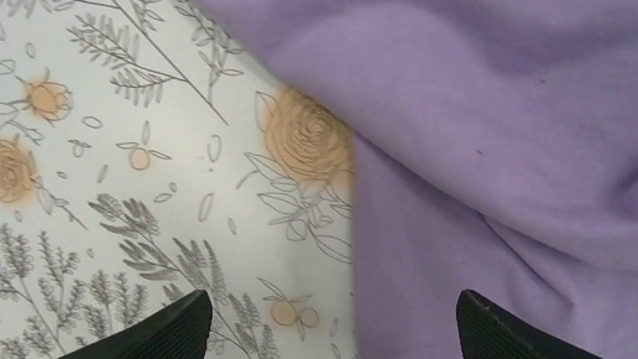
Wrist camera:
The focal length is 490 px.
Say whether the arm needs to shift left or right to align with the cloth at pixel x=532, y=89. Reply in plain English.
Right.
In this picture, how far from the camera is the cloth at pixel x=532, y=89 in centimeters? A rough figure will do. Reply in plain English.
The cloth at pixel x=532, y=89 sits about 18 cm away.
